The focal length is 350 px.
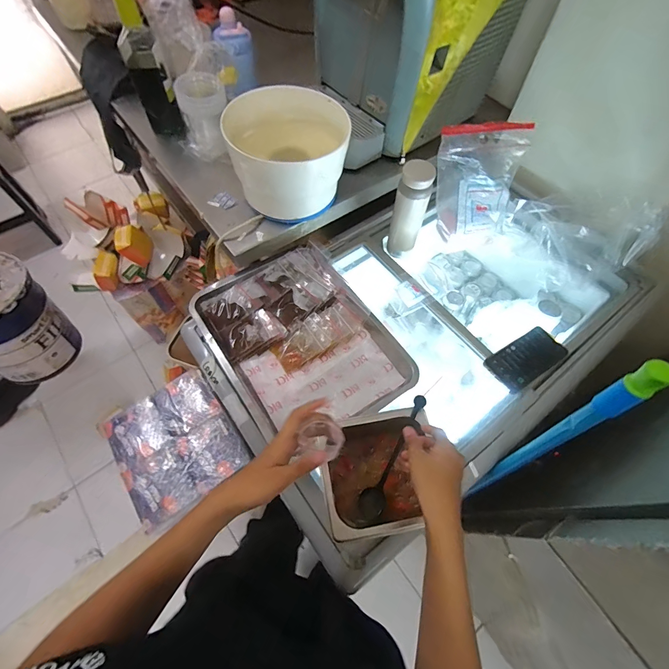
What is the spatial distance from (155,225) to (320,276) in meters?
0.960

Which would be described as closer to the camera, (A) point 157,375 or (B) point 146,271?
(B) point 146,271

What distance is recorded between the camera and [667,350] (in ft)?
2.990

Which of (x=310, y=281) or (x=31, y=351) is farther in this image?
(x=31, y=351)

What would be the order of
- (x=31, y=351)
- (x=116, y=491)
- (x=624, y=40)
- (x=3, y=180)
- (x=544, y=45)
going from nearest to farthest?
(x=624, y=40)
(x=544, y=45)
(x=31, y=351)
(x=116, y=491)
(x=3, y=180)

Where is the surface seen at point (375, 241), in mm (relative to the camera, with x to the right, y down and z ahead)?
(100, -230, 867)

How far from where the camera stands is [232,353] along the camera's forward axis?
0.666 meters

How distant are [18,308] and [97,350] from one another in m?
0.608

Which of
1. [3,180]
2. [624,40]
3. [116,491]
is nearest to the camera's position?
[624,40]

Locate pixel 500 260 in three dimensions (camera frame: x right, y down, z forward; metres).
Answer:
(0.405, -0.181, 0.859)

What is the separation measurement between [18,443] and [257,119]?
1.809 m

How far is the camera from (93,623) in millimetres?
307

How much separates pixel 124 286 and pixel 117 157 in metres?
0.465

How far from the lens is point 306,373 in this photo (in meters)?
0.673

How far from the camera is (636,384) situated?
332 mm

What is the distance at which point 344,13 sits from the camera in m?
0.689

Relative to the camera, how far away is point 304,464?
373 mm

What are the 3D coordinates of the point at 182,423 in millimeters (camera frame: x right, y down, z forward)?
(-456, 267, 1053)

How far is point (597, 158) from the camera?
77.8cm

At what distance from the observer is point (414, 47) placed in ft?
2.037

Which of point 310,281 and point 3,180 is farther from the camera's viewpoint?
point 3,180

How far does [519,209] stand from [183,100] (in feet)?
2.447

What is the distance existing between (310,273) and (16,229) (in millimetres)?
2055
